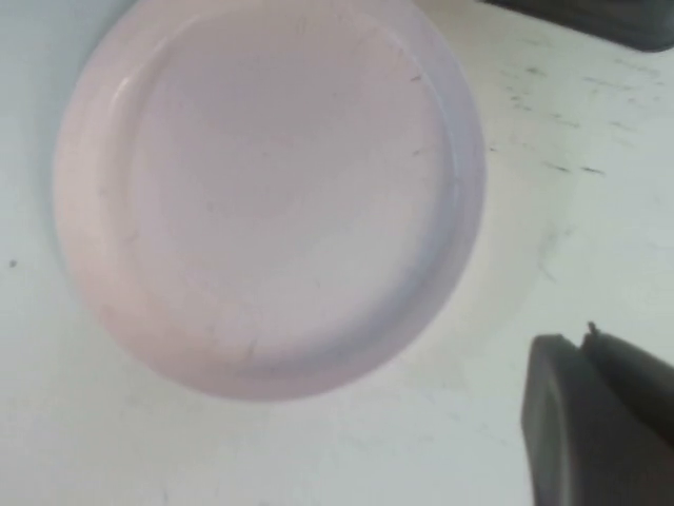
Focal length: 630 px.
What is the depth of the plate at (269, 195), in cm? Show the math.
Real size ≈ 19.9 cm
Edge pixels: (54, 200), (482, 200)
Size in pixels = 482 - 54 = 428 px
Distance = focal length · real size / size in pixels = 630 · 19.9 / 428 = 29.3 cm
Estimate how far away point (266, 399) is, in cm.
28.8
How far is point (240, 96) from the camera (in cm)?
30.1
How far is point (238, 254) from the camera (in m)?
0.29
